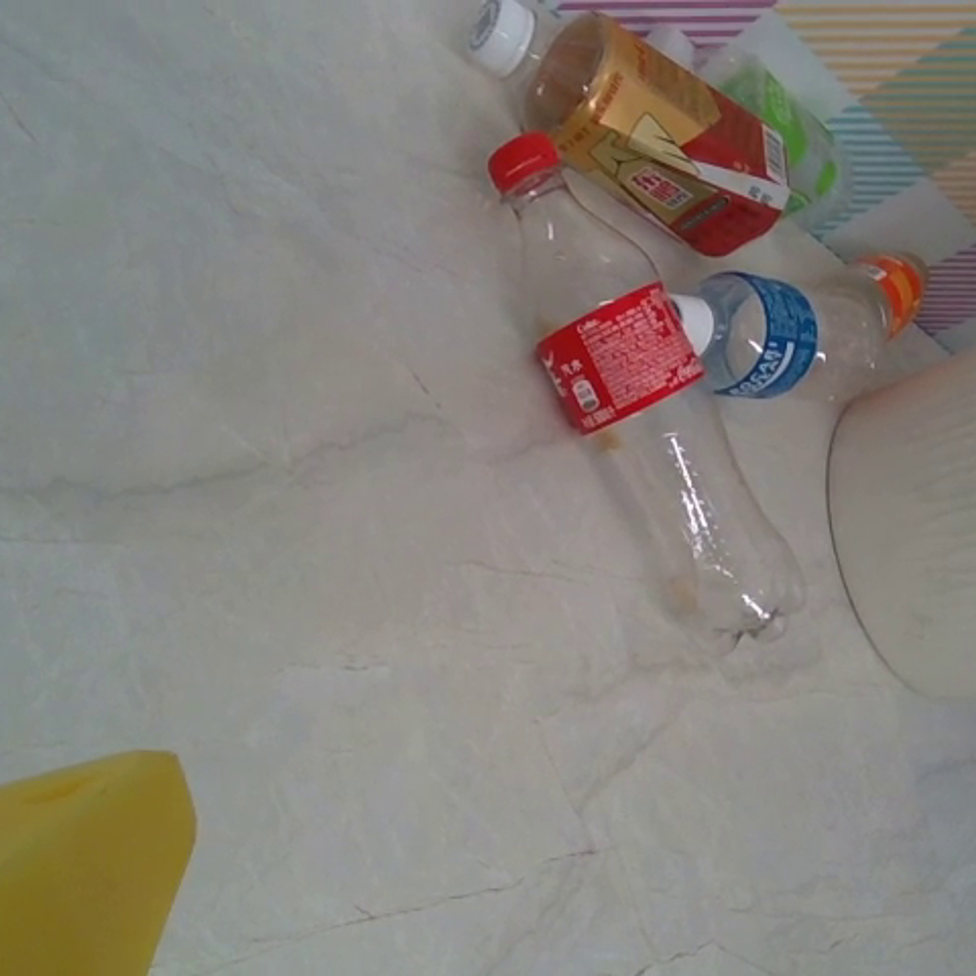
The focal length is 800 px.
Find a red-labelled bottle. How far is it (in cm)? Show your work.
Position in the image: (619, 356)
Opposite edges: (515, 141), (751, 634)
Size in the image = √((751 - 515)² + (634 - 141)²) = 547 px
True size ≈ 23.9 cm
Distance from the camera = focal length × true size / size in the image = 800 × 23.9 / 547 = 35.0 cm
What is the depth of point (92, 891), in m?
0.076
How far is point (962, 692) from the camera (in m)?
0.499
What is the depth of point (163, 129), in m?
0.277
